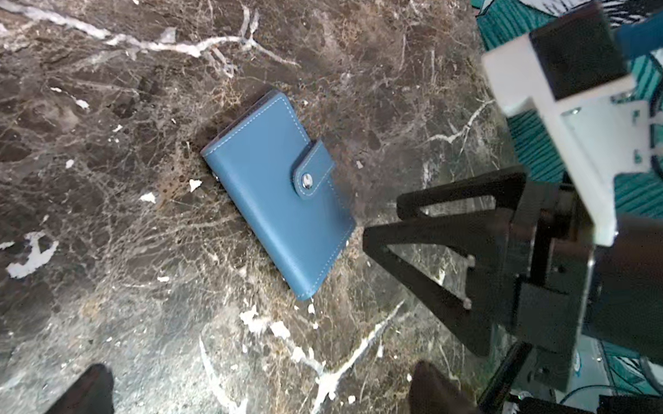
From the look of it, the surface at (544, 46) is 7.0 in from the camera.
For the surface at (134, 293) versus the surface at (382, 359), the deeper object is the surface at (382, 359).
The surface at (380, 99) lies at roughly 13.8 in from the camera.
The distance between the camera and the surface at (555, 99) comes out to 7.2 in.
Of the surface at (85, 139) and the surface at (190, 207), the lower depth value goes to the surface at (85, 139).
